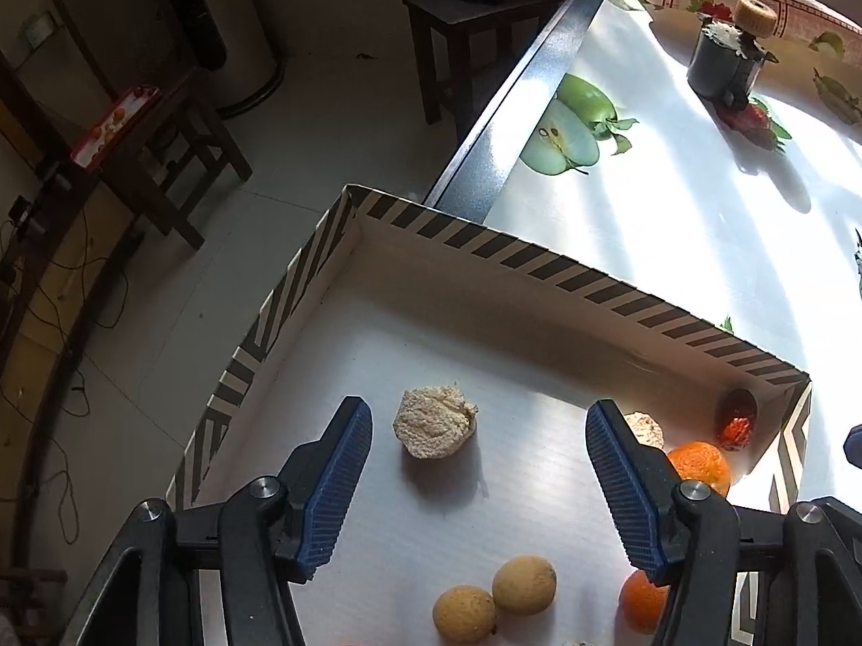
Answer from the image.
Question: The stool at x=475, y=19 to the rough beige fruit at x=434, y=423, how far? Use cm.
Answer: Roughly 98.8cm

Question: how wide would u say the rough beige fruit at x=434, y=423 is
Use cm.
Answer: Roughly 3.1cm

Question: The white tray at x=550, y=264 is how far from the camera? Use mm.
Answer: Roughly 163mm

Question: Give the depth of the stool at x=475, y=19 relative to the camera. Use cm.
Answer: Roughly 82.4cm

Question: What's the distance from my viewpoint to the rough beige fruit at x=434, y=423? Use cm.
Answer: Roughly 14.9cm

